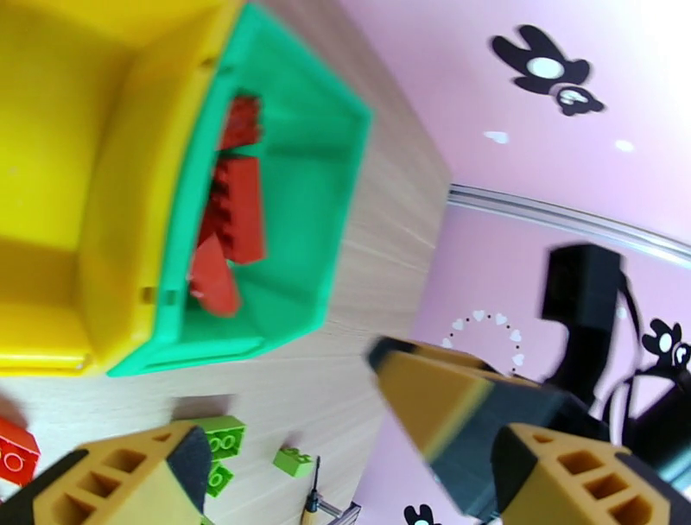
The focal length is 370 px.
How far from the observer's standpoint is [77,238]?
143mm

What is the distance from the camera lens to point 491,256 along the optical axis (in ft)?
2.213

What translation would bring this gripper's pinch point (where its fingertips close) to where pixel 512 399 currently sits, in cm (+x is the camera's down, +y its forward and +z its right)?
(-0.3, 2.1, 5.5)

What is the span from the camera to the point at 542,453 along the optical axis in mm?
69

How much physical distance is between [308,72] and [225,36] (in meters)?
0.055

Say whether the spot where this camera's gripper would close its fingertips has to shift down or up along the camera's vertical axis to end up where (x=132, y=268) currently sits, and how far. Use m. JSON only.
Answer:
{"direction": "up", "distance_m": 0.049}

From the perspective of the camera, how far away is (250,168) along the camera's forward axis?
0.651 feet

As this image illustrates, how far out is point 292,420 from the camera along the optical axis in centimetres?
36.8

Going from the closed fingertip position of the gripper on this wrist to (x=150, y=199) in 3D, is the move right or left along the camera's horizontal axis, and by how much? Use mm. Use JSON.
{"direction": "left", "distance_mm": 71}

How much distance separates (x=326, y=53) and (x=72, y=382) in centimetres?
31.2

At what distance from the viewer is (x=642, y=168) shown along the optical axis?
1.098 feet

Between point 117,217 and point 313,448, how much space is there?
0.401 metres

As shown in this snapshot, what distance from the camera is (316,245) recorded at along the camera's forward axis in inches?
8.66

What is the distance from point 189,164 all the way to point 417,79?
338 millimetres

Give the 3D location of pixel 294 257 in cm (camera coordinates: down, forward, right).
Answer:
(-0.8, 22.7, -3.4)

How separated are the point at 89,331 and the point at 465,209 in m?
0.695

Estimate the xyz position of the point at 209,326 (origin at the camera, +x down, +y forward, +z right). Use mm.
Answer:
(34, 207, -84)

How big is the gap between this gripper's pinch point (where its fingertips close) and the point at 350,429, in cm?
47.1

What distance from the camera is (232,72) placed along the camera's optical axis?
4.72 inches

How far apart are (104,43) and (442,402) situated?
224mm

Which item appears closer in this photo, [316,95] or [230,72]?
[230,72]

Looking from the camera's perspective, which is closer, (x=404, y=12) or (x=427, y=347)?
(x=427, y=347)

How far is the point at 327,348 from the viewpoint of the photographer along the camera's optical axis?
1.307 ft

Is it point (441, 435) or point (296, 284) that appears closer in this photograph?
point (441, 435)

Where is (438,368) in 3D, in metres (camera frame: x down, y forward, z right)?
(0.035, 0.122, 0.032)

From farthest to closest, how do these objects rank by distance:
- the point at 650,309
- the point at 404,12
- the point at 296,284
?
1. the point at 650,309
2. the point at 404,12
3. the point at 296,284

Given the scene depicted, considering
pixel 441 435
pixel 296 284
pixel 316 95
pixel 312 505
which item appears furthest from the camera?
pixel 312 505
